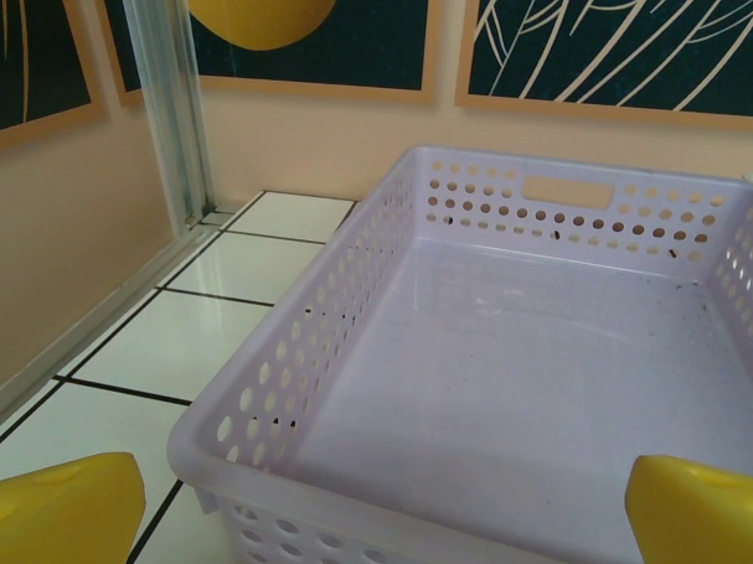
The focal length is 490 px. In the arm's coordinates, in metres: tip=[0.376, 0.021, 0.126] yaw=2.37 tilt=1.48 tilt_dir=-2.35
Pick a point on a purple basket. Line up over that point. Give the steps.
Purple basket: at (541, 373)
Going straight down, the gripper lands: below the image
Error right in the image ≈ 0.100 m
Error up in the image ≈ 0.164 m
Image right, in the arm's axes = (cos(yaw), sin(yaw)) = (cos(2.37), sin(2.37)) = (-0.717, 0.697)
Image up, in the arm's axes = (-sin(yaw), cos(yaw)) = (-0.697, -0.717)
Move = error right × image right + error up × image up = 0.100 × (-0.717, 0.697) + 0.164 × (-0.697, -0.717) = (-0.186, -0.048) m
Goal = tip + move = (0.376, 0.021) + (-0.186, -0.048) = (0.190, -0.027) m
Distance to move = √((-0.186)² + (-0.048)²) = 0.192 m
Lined up before moving (within 0.02 m)? 0.192 ≥ 0.02, so no
